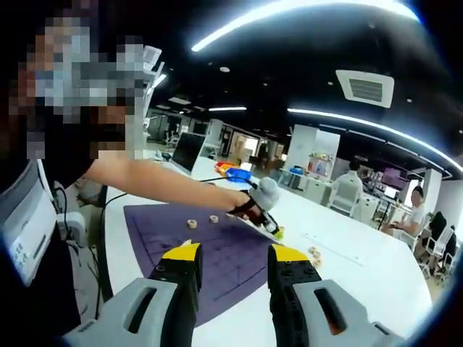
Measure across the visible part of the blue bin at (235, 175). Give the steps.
Actual span ≈ 18.2 cm
Edge pixels: (225, 173), (250, 177)
Apparent span = √((250 - 225)² + (177 - 173)²) = 25 px
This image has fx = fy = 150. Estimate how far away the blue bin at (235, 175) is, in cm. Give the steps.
Depth = focal length · actual span / apparent span = 150 · 18.2 / 25 = 109.2 cm
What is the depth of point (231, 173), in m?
1.071
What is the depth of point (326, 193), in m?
2.843
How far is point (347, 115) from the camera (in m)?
2.777
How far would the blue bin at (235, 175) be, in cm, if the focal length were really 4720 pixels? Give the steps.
Depth = focal length · actual span / apparent span = 4720 · 18.2 / 25 = 3436.2 cm
